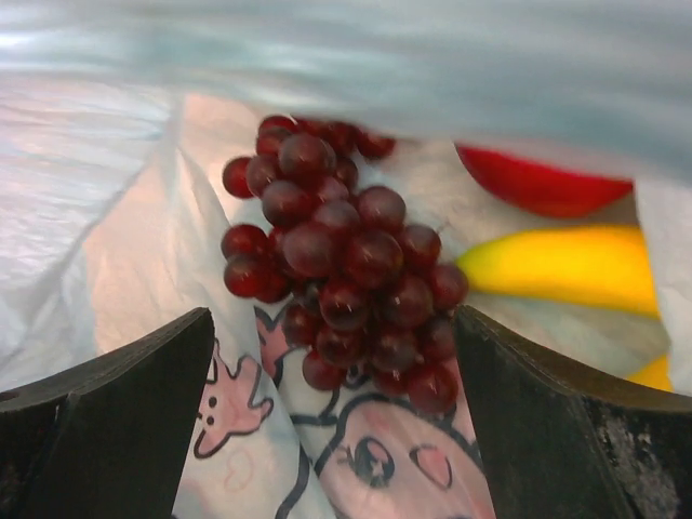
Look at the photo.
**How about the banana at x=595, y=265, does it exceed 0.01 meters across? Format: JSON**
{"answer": true}

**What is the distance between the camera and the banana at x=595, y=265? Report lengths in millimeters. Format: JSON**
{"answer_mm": 150}

